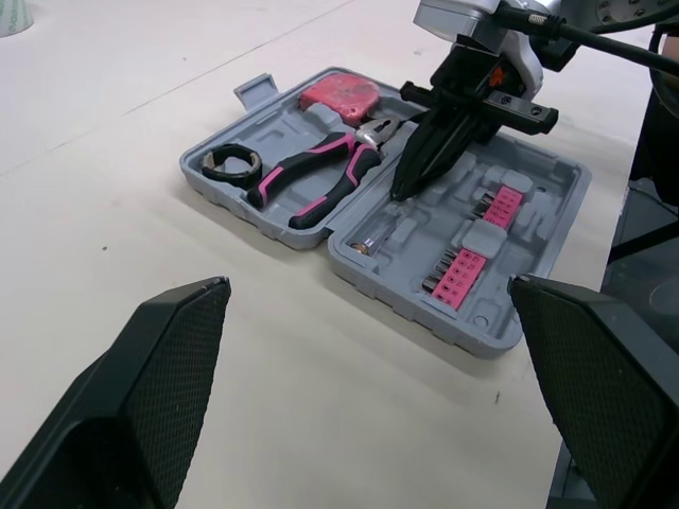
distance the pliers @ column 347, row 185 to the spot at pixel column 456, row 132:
8.0 cm
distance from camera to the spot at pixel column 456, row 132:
27.0 cm
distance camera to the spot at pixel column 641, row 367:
6.0 cm
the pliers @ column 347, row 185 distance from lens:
29.1 cm
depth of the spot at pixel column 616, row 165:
35.8 cm
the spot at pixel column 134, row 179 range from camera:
30.6 cm
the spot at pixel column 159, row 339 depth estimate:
6.7 cm
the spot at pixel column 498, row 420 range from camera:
20.7 cm
